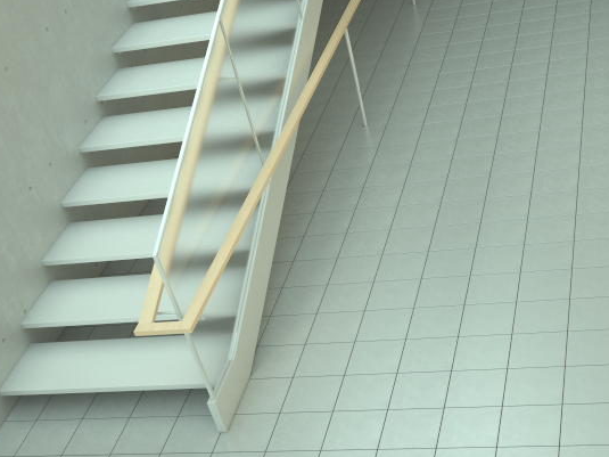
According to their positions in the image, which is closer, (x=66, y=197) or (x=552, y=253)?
(x=552, y=253)

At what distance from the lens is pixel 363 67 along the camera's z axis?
9697mm

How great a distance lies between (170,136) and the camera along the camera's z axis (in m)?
7.23

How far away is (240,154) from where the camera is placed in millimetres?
6209

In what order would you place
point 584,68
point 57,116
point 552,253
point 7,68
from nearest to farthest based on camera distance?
point 552,253 < point 7,68 < point 57,116 < point 584,68

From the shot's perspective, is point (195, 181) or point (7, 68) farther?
point (7, 68)

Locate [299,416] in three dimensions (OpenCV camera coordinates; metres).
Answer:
(-0.03, 1.06, 5.48)

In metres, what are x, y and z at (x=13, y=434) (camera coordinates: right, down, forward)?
(-1.80, 1.26, 6.00)

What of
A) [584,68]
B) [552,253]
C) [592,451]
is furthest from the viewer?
[584,68]

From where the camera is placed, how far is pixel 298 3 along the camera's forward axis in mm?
7537

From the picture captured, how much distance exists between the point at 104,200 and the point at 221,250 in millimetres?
1751

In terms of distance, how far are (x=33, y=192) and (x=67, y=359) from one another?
47.9 inches

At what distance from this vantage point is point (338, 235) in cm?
714

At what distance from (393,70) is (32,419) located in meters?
4.96

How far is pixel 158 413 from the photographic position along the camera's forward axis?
19.1 ft

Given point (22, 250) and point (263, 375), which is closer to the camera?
point (263, 375)

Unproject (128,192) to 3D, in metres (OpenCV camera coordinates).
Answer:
(-1.19, -0.21, 7.00)

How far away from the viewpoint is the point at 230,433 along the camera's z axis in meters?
5.50

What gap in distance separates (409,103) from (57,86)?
2.99 m

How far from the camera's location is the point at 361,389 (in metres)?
5.56

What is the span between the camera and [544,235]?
6.50 metres

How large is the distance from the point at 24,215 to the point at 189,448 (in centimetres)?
212

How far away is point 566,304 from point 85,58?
4.02 meters
